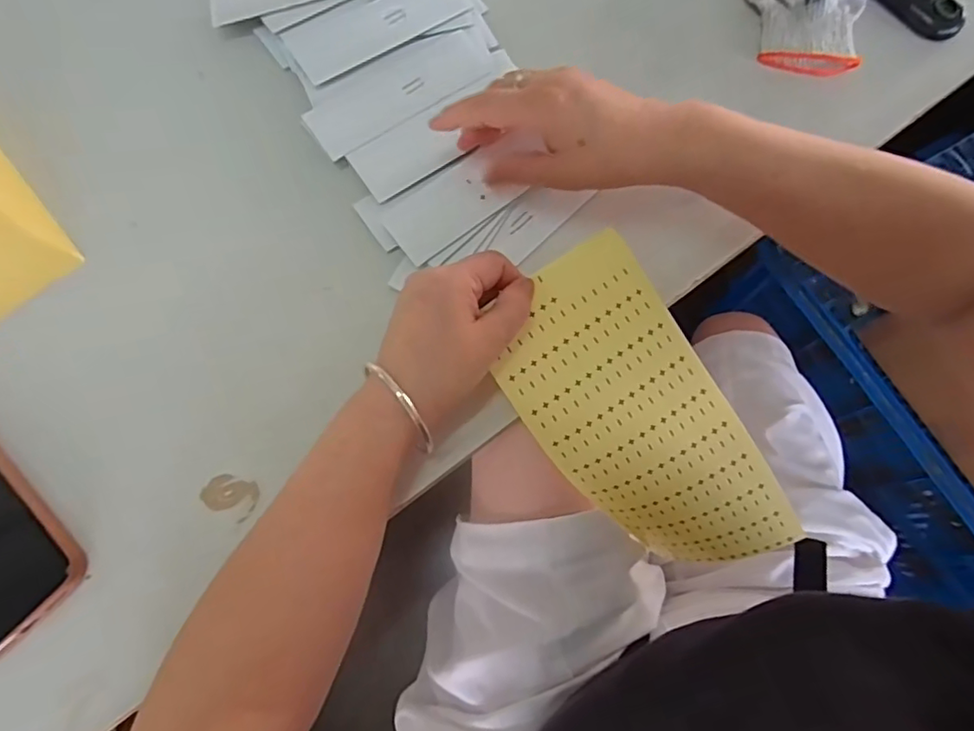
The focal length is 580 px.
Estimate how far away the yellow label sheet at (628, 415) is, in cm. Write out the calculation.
Endpoints: (547, 265), (738, 559)
Real size ~ 22.6 cm
Size in the image = sqrt((738 - 547)**2 + (559 - 265)**2) = 351 px
Distance from the camera = focal length * real size / size in the image = 580 * 22.6 / 351 = 37.3 cm
